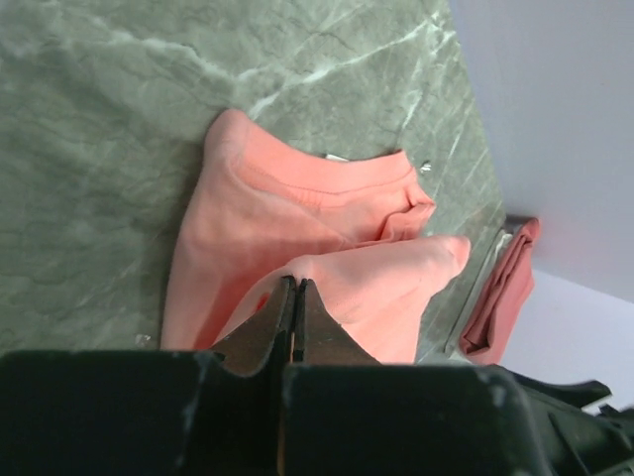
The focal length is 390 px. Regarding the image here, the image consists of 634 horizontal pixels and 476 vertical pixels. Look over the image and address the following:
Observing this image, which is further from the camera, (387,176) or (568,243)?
(568,243)

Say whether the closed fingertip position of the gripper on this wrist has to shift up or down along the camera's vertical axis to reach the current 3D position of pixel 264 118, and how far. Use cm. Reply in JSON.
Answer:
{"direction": "up", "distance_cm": 7.5}

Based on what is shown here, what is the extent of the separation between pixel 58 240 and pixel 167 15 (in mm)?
88

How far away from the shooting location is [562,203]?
48.0 centimetres

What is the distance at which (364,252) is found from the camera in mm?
192

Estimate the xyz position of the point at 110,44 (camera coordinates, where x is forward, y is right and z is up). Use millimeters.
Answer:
(125, -67, 64)

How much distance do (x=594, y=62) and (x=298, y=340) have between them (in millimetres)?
299

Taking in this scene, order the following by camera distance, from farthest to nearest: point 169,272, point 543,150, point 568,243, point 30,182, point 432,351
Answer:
point 568,243
point 432,351
point 543,150
point 169,272
point 30,182

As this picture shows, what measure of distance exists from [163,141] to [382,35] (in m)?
0.151

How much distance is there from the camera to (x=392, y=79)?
25.2 centimetres

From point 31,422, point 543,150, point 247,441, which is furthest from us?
point 543,150

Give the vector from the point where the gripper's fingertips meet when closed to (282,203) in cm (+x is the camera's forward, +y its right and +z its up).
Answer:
(3.6, -1.0, 3.5)

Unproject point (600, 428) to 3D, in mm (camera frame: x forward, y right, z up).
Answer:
(299, 222, -147)

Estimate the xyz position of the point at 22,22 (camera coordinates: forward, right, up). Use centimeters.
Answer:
(10.8, -8.2, 6.1)

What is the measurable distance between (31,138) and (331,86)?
14.3 cm

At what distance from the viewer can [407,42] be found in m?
0.250

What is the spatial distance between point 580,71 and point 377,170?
0.166 metres

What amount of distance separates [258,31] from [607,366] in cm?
85.4

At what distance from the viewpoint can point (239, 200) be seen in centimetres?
16.7

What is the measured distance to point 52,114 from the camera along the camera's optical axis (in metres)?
0.120

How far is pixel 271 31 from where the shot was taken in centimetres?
17.0

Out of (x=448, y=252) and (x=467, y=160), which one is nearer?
(x=448, y=252)

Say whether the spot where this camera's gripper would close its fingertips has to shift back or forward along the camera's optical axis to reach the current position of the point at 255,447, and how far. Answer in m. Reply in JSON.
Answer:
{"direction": "back", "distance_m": 0.088}

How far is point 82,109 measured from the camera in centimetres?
12.6

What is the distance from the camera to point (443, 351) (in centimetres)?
58.9

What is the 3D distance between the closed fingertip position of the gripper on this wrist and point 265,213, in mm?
44

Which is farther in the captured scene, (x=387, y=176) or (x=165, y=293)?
(x=387, y=176)
